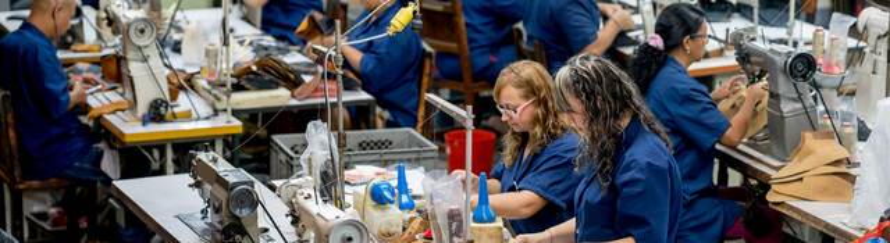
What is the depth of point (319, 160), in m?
4.211
